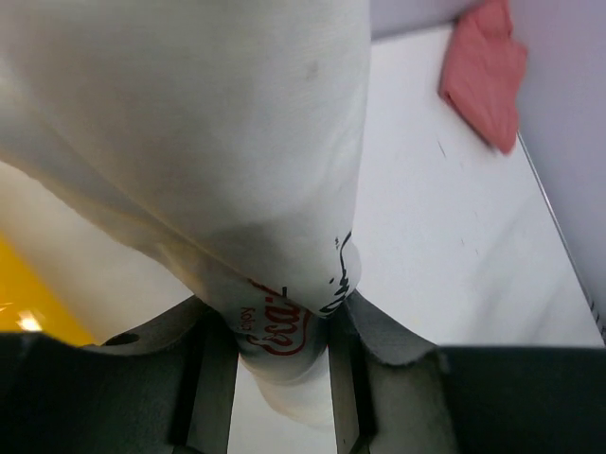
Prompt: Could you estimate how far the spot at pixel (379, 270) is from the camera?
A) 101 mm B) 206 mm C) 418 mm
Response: C

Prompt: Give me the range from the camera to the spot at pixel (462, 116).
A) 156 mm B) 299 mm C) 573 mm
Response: C

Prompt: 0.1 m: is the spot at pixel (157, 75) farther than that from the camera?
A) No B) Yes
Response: A

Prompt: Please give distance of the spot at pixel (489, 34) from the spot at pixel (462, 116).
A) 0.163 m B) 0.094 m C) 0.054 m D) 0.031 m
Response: A

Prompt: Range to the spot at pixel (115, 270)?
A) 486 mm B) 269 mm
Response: B

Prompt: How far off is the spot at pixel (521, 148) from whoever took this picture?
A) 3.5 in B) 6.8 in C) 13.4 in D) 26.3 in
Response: D

